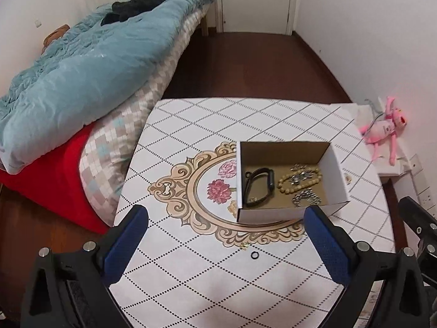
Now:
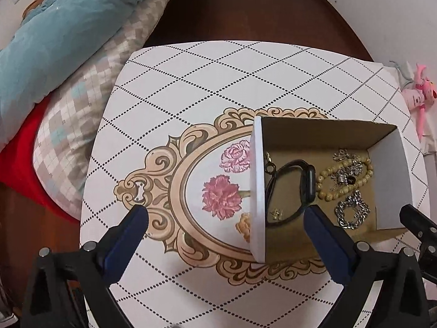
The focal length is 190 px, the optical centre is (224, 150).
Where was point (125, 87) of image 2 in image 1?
[154, 125]
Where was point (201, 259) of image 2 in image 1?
[205, 229]
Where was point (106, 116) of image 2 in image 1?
[141, 143]
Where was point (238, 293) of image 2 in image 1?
[230, 253]
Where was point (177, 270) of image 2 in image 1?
[188, 237]
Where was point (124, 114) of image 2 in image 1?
[155, 142]
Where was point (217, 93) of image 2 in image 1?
[217, 133]
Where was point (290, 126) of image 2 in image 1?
[256, 147]
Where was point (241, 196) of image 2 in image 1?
[231, 190]
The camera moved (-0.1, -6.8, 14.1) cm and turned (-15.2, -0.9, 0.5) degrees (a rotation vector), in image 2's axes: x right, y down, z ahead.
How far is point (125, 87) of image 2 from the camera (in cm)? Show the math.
In image 1: (154, 125)
Lens distortion: too large to triangulate
Depth by eye ≈ 26.7 cm
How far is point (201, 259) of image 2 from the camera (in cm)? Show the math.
In image 1: (205, 229)
Lens distortion: too large to triangulate
Depth by eye ≈ 17.9 cm
